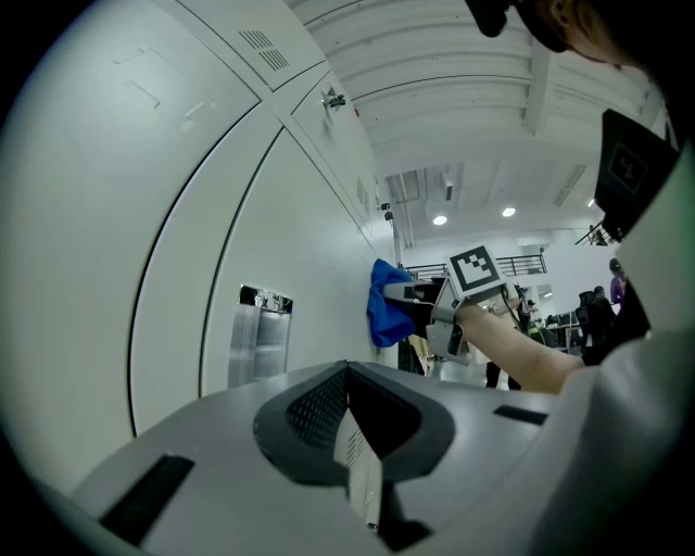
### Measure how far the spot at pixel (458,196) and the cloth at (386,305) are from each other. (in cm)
about 552.0cm

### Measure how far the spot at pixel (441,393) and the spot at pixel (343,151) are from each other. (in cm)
about 34.4cm

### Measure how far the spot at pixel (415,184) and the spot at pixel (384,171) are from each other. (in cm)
about 357.7cm

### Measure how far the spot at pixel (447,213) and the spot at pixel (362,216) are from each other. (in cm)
about 577.2cm

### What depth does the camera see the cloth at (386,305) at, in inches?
about 10.8in

